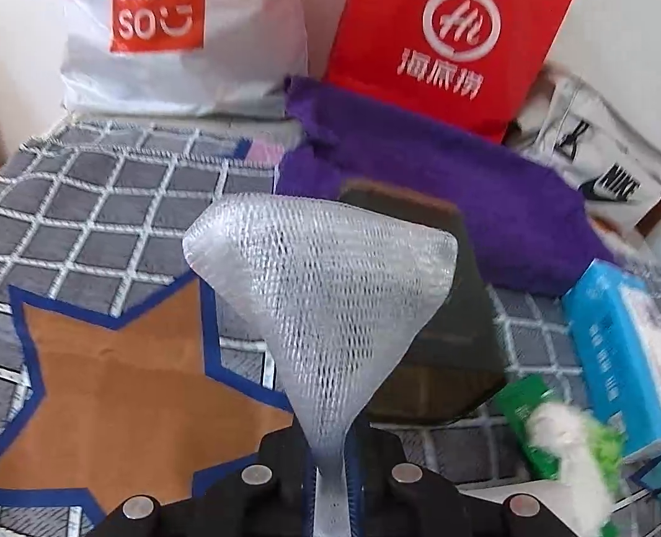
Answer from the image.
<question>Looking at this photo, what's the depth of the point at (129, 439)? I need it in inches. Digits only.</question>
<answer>5.6</answer>
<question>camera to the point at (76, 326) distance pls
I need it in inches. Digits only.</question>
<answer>6.6</answer>
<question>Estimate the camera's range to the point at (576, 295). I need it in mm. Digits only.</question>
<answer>276</answer>
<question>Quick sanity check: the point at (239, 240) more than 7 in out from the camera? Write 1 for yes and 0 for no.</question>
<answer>0</answer>
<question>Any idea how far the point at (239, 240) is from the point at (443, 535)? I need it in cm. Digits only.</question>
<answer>7.3</answer>
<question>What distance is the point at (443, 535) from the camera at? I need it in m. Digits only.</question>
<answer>0.054</answer>
